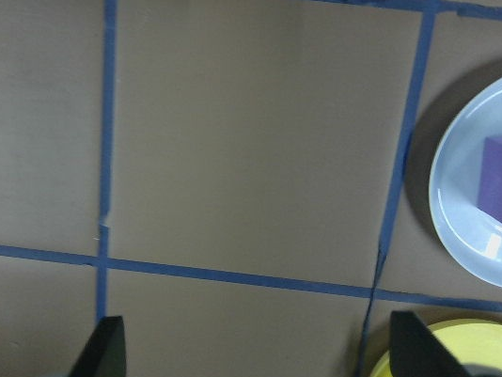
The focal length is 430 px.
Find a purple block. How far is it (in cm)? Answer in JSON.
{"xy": [500, 167], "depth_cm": 35.1}
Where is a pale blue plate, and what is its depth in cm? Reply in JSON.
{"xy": [479, 243], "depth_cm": 38.1}
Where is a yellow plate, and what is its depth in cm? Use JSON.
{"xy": [478, 341], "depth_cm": 40.2}
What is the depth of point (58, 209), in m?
0.39
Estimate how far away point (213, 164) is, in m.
0.38
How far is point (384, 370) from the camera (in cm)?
41.0
